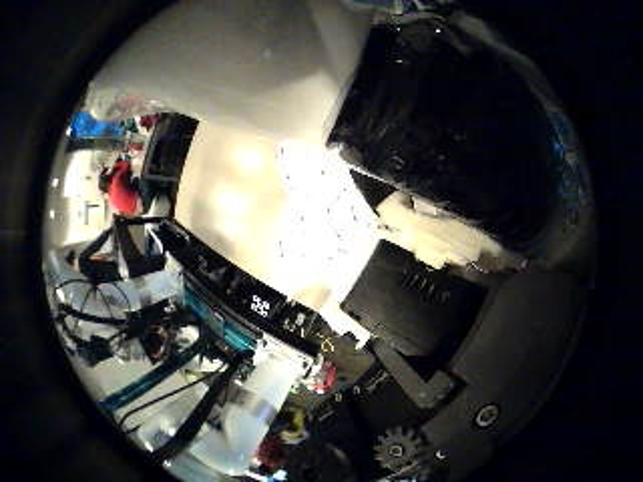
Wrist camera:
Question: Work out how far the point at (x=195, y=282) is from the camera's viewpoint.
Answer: around 36.8 cm

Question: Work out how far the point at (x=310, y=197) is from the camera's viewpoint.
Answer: around 27.0 cm

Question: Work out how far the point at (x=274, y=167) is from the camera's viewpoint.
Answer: around 32.4 cm

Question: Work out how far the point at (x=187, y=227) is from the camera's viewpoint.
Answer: around 42.7 cm

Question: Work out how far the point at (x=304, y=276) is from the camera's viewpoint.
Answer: around 32.8 cm

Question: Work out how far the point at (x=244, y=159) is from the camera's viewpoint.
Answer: around 34.3 cm

